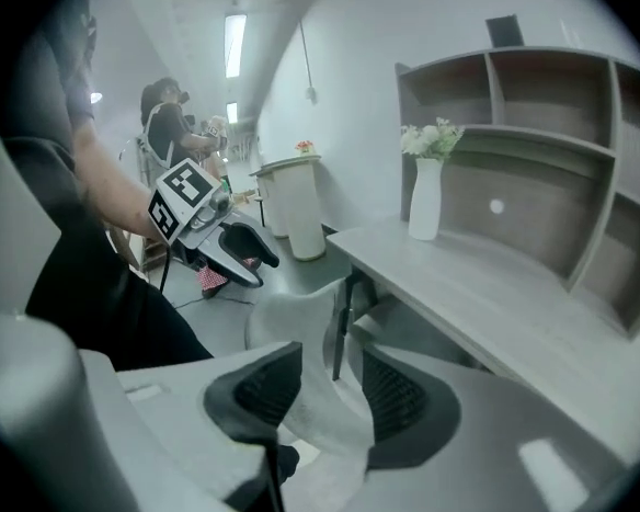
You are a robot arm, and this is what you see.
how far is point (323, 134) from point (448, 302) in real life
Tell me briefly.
The distance of point (448, 302) from point (323, 134) is about 5.0 feet.
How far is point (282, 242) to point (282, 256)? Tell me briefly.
As the crow flies, point (282, 242) to point (282, 256) is 1.0 feet.
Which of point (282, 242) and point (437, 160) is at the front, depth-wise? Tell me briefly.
Comparing point (282, 242) with point (437, 160), the nearer to the camera is point (437, 160).
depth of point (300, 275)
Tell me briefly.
Point (300, 275) appears at a camera distance of 4.0 feet.
